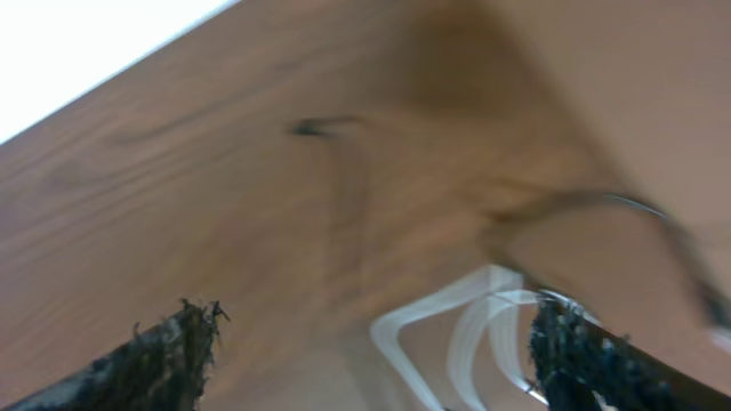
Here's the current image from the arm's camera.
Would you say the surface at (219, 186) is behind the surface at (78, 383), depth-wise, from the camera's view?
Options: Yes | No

Yes

